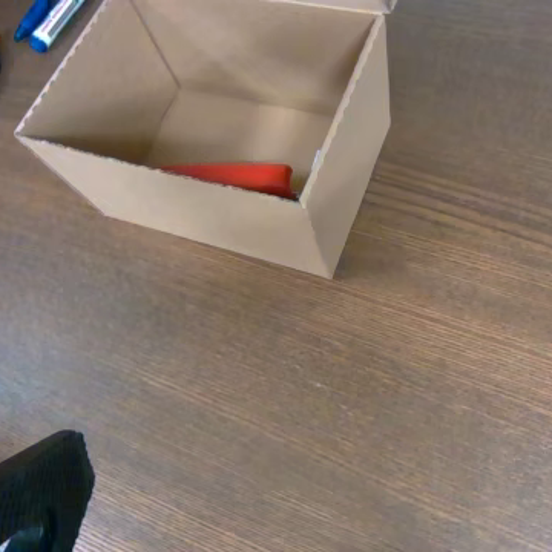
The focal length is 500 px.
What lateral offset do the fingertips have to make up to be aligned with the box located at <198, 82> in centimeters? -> Left 11.0cm
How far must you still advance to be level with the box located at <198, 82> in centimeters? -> 36.6cm
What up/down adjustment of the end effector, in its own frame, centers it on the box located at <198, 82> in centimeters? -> Up 4.6cm
